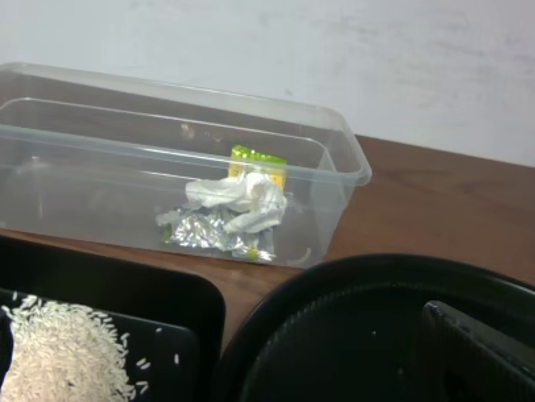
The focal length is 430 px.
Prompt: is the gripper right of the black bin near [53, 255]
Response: Yes.

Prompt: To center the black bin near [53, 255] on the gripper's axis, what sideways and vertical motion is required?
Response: 0.105 meters to the left, 0.098 meters down.

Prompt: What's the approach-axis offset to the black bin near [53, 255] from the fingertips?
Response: 0.158 meters.

